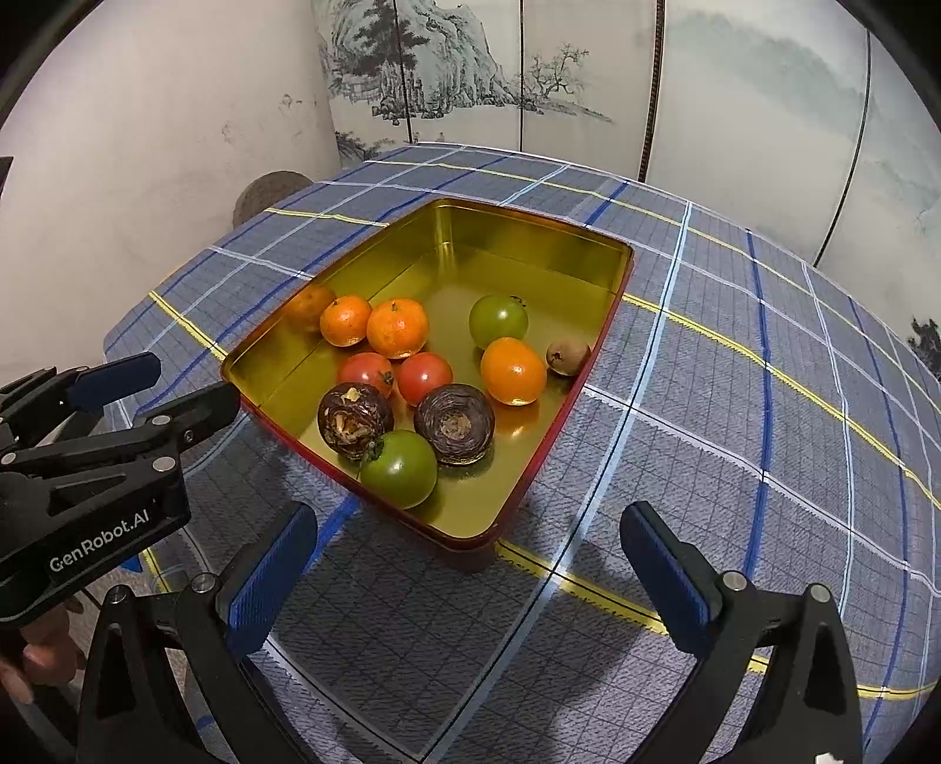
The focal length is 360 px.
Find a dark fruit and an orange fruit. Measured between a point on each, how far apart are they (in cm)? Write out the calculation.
Dark fruit: at (456, 415), depth ≈ 17.4 cm
Orange fruit: at (511, 367), depth ≈ 18.4 cm
Offset in the image plane ≈ 3.7 cm
Depth offset = 18.4 − 17.4 = 1.0 cm
Distance = √(offset in the image plane² + depth offset²) = √(3.7² + 1.0²) = 3.8 cm
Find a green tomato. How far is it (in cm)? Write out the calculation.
Pixel: (400, 465)
Edges: (370, 446), (433, 489)
Size in pixels = √((433 − 370)² + (489 − 446)²) = 76 px
Physical size ≈ 3.3 cm
Depth = focal length × physical size ÷ size in pixels = 360 × 3.3 ÷ 76 = 15.6 cm
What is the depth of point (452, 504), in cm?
17.2
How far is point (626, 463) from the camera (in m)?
0.18
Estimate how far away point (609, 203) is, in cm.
39.0
